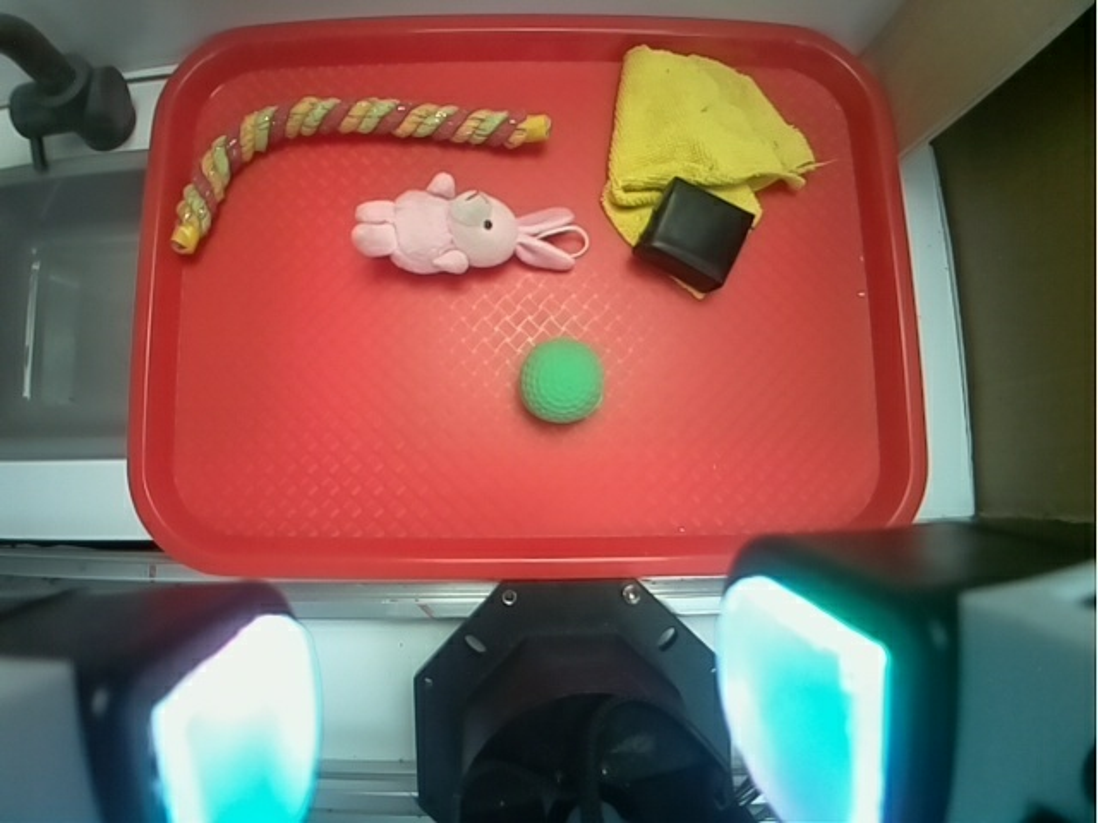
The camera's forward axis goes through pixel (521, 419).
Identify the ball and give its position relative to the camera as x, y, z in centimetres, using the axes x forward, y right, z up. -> (26.4, 2.0, 1.9)
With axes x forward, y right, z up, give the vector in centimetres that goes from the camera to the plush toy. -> (27.1, -3.4, 8.9)
